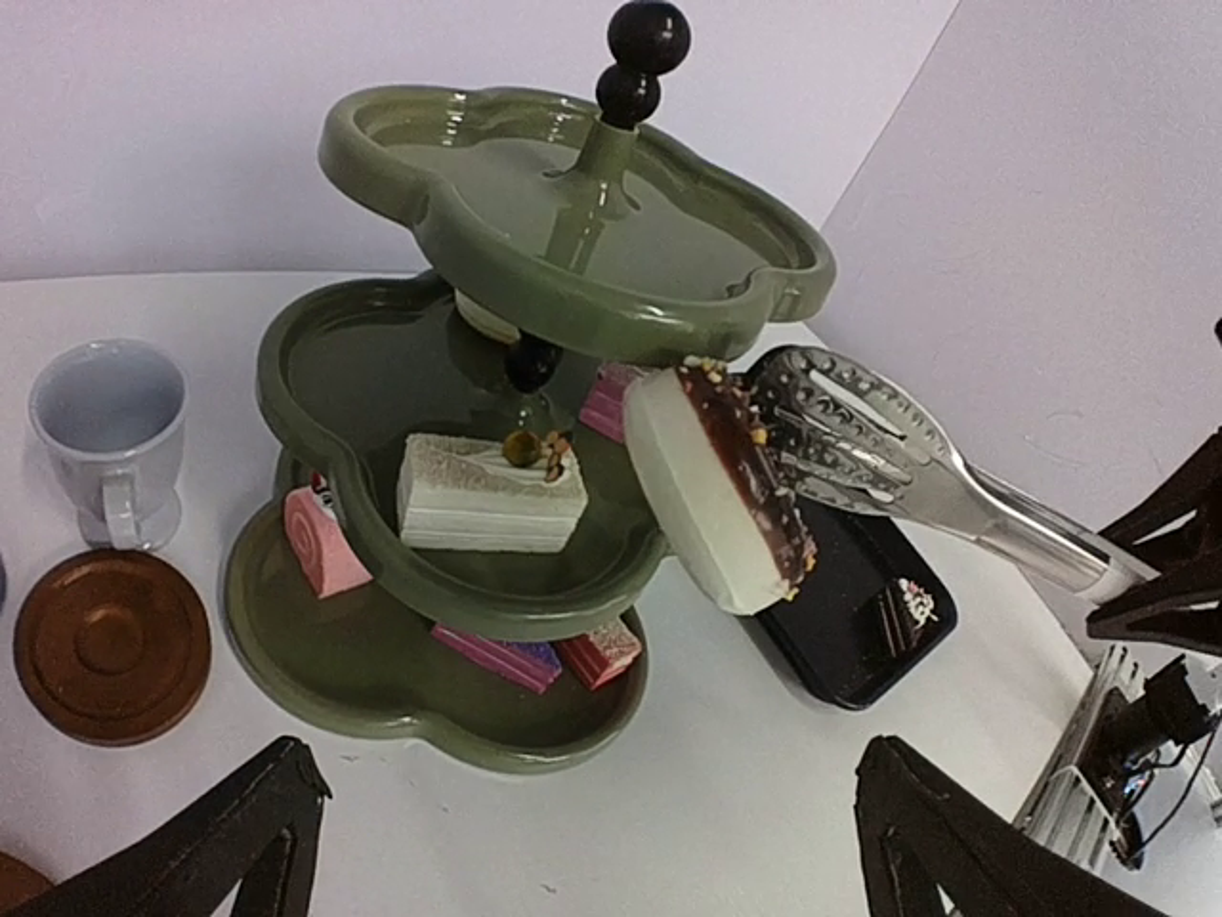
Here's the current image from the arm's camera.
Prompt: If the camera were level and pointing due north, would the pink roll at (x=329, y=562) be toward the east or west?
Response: west

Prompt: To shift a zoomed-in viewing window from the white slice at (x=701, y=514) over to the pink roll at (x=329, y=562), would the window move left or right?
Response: left

